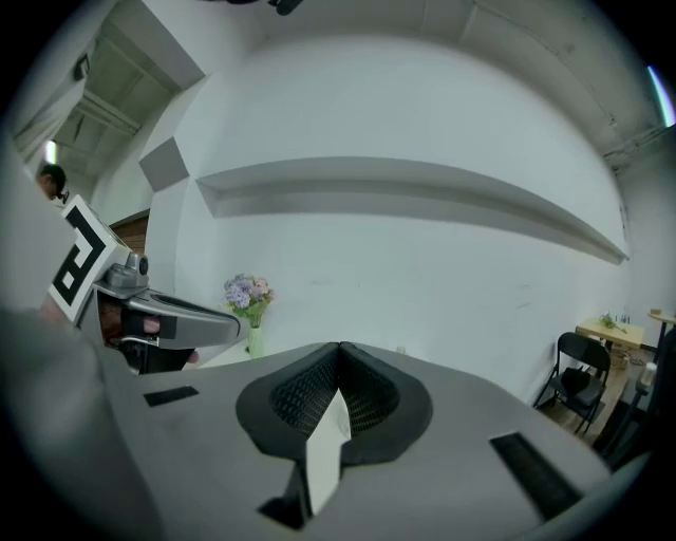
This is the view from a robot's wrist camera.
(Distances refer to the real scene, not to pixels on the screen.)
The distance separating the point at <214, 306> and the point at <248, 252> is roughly 36 cm.
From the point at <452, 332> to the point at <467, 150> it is 74 cm.
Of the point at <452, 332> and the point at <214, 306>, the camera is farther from the point at <214, 306>.
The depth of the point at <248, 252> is 67 cm.
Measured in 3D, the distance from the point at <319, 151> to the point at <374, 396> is 62 cm.
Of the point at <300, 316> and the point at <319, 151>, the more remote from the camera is the point at <300, 316>.
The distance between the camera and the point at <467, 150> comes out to 43 cm.
